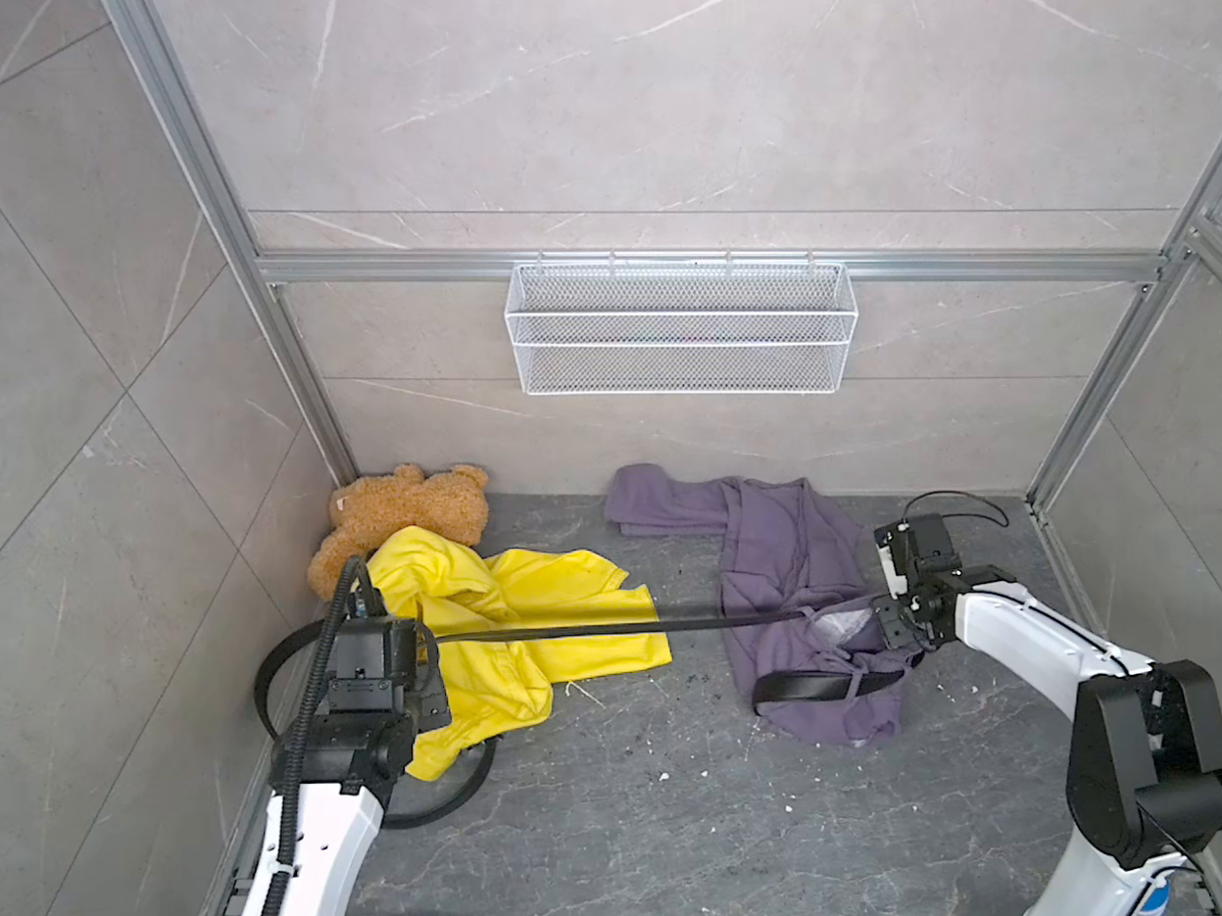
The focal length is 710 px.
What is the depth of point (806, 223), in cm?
91.3
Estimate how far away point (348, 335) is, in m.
1.023
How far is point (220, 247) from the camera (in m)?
0.885
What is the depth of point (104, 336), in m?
0.706
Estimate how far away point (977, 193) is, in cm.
88.0
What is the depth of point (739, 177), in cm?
85.7
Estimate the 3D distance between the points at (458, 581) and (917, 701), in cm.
64.7
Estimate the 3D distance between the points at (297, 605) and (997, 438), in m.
1.145
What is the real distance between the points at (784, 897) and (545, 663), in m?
0.438
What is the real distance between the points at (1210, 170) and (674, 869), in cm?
104.4
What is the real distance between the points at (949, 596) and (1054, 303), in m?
0.568
